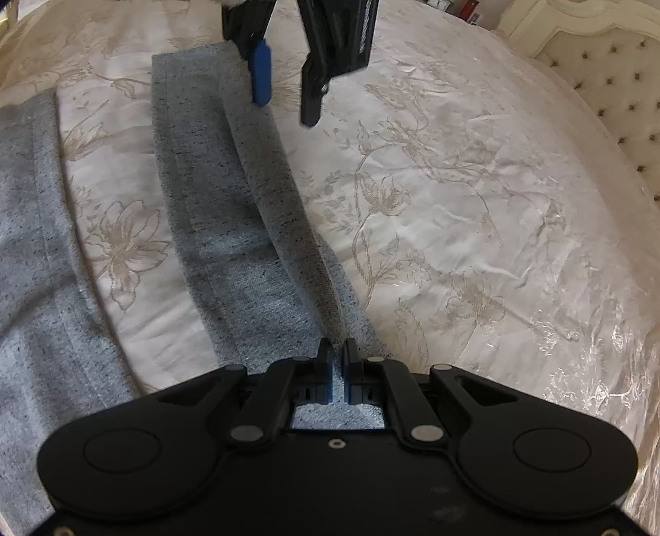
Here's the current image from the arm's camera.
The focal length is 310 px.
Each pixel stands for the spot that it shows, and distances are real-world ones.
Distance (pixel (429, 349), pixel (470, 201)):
5.9 inches
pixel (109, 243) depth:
6.3 inches
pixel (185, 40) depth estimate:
9.2 inches
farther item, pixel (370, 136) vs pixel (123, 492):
pixel (370, 136)
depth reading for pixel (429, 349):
7.8 inches
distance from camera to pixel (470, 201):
10.2 inches
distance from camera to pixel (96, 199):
6.4 inches
